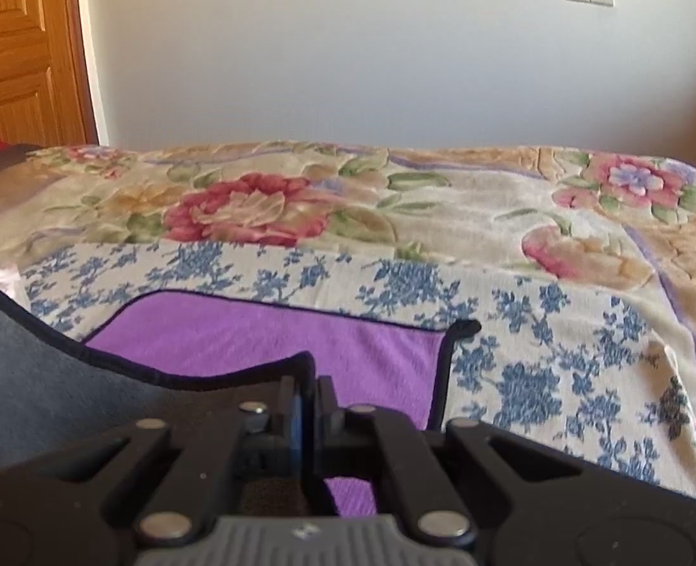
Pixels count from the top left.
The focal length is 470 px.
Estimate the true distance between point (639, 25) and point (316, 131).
~119.4 cm
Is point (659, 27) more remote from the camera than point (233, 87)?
nope
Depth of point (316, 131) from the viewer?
161.1 cm or so.
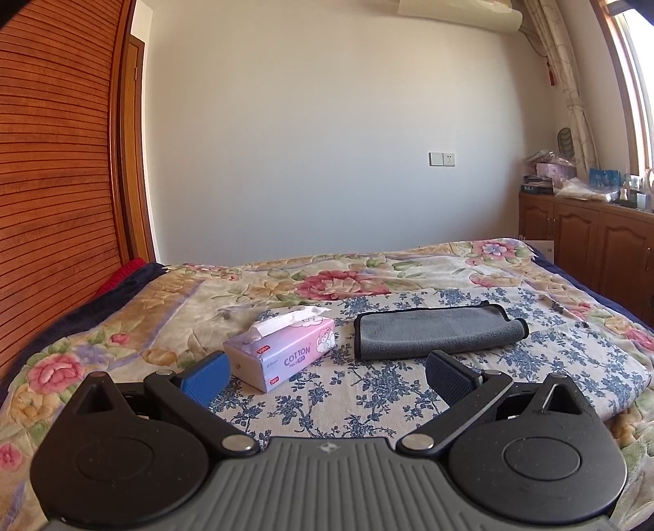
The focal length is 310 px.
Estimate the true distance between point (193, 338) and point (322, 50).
~178.4 cm
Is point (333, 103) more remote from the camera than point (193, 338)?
yep
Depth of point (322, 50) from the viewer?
146.3 cm or so.
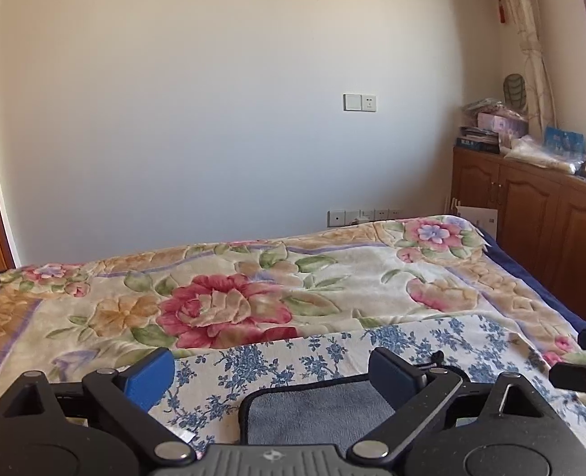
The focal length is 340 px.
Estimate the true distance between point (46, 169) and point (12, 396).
~173.5 cm
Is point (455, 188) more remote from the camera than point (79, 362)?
yep
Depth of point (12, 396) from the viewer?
6.3 cm or so.
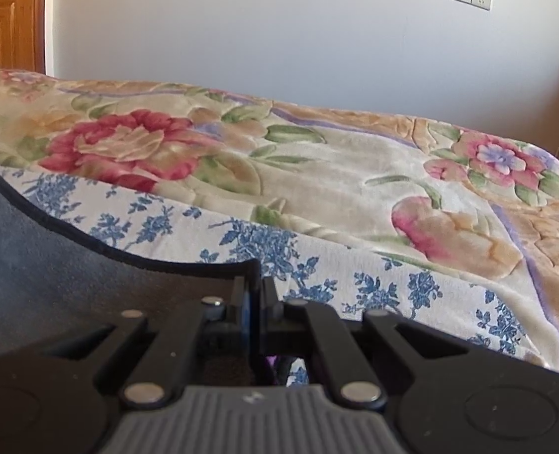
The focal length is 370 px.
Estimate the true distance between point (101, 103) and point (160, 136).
~22.2 cm
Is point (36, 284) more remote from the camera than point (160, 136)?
nope
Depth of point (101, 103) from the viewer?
62.6 cm or so.
